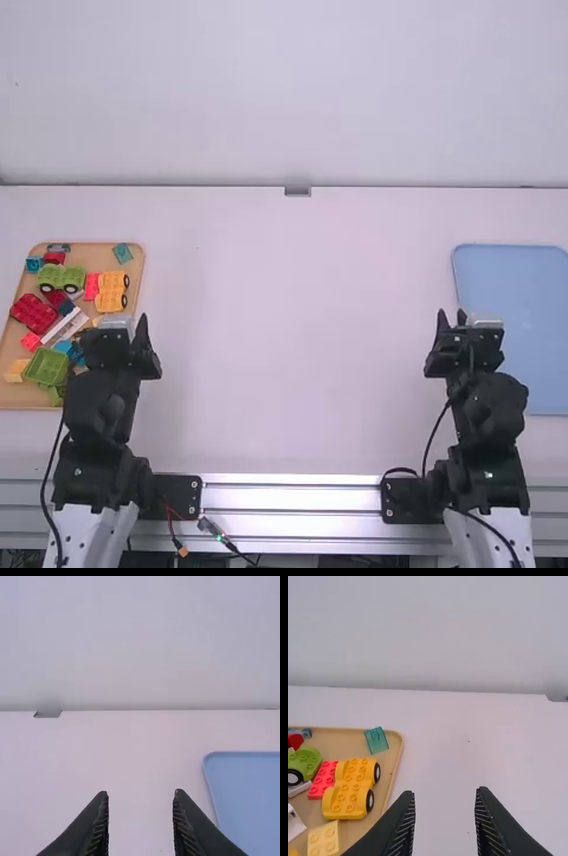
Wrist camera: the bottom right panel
How far must the fingertips go to be at the tan tray seen at column 340, row 742?
=> Approx. 36.8cm
